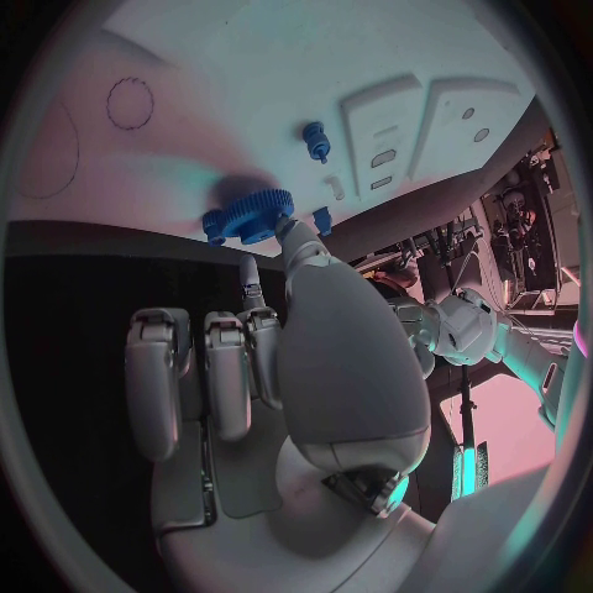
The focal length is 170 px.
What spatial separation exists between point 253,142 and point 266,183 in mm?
38

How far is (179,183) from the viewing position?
0.283 feet

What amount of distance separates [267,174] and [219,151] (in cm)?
4.2

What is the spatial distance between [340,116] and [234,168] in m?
0.075

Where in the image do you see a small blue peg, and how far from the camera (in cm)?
(316, 138), 8.2 cm

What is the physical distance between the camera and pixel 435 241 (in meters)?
0.553

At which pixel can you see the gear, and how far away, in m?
(252, 216), 0.116 m

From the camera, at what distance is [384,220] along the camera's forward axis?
0.933 feet

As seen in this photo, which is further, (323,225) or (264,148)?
(323,225)

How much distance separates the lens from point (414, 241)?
3.349ft

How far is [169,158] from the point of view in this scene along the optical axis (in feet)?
0.221

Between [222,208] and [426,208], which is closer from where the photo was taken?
[222,208]

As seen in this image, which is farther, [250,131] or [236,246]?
[236,246]

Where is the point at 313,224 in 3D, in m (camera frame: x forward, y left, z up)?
(0.216, -0.029, 0.078)

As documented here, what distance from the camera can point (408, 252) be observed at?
1.090 metres

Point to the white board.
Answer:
(247,74)

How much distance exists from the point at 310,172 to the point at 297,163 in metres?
0.017

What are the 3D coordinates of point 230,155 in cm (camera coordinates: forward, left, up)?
(8.6, 3.8, 7.1)

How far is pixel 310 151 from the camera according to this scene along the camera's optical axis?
0.085 metres

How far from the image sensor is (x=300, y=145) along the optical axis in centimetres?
9.6
